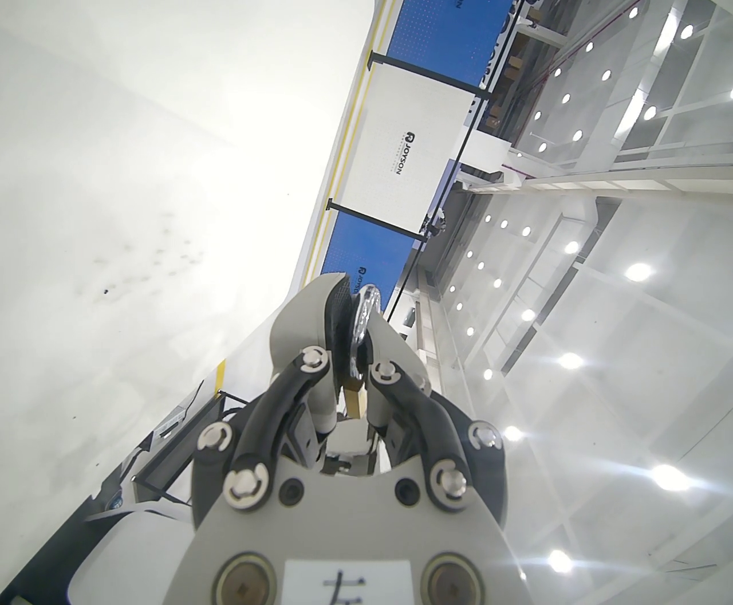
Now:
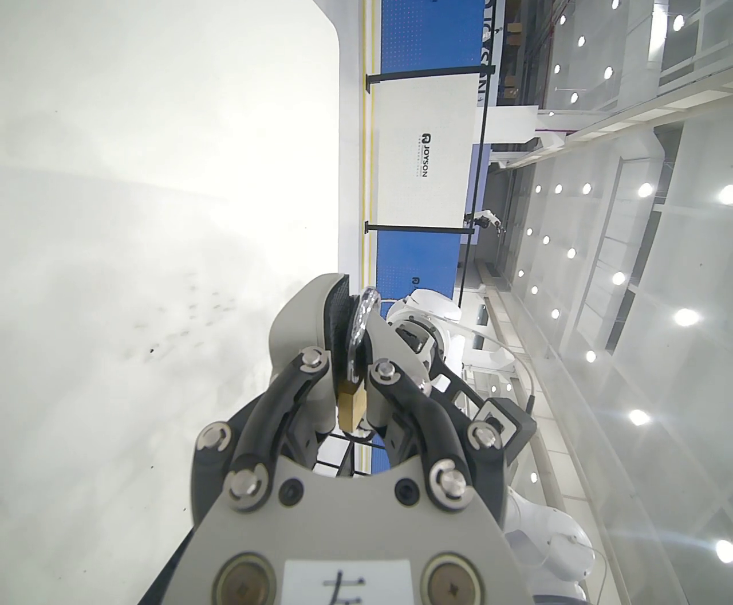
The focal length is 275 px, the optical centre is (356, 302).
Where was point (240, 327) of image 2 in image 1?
[200, 283]
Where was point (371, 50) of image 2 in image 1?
[384, 29]
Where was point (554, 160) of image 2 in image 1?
[508, 197]
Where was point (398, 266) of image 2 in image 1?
[348, 252]
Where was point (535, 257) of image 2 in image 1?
[467, 278]
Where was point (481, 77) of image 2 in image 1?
[475, 98]
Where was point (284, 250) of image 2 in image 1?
[263, 212]
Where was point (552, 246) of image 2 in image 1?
[484, 272]
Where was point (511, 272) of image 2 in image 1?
[445, 285]
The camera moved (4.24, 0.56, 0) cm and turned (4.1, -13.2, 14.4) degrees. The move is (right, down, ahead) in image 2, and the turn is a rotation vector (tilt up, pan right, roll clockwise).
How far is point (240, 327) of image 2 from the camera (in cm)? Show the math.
Match in image 1: (200, 283)
Lens distortion: small
With the camera's turn undone = (200, 283) rotated by (-4.1, 13.2, -14.4) degrees = (277, 332)
Shift in x = 277 − 240 = 37 px
Pixels from centre = 277 − 356 = -79 px
Depth = (focal length × move right − pixels from centre × move ahead) / shift = (275 × 4.24 − (-79) × 0) / 37 = (1166 − 0) / 37 = 1166 / 37 = 31.5 cm
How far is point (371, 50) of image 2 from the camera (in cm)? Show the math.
Match in image 1: (384, 29)
Lens distortion: too large to triangulate
Estimated depth ≈ 234.9 cm
